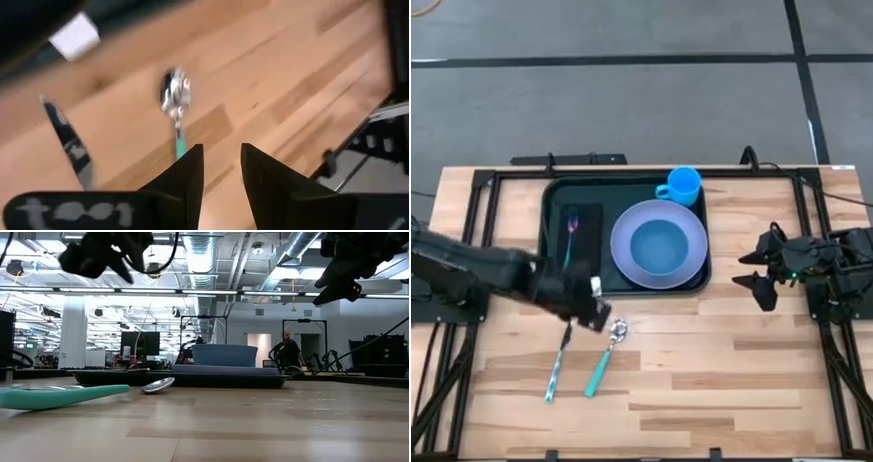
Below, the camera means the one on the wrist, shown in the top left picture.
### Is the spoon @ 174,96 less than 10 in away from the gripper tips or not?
yes

